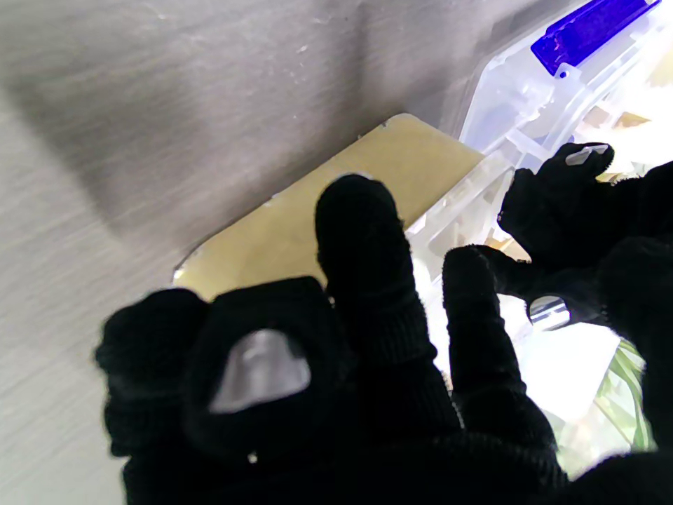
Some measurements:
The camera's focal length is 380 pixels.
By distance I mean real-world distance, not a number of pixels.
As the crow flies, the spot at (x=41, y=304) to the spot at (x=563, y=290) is 18.1 centimetres.
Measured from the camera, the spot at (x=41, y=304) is 12.5 centimetres away.
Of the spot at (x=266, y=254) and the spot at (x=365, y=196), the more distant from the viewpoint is the spot at (x=266, y=254).
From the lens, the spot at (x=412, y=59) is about 17.6 centimetres away.
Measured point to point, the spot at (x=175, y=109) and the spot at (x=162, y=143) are 1.1 centimetres apart.
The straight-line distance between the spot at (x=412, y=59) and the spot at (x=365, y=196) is 13.5 centimetres.
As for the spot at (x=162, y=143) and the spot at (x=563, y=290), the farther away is the spot at (x=563, y=290).
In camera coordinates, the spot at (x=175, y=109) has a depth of 11.3 centimetres.
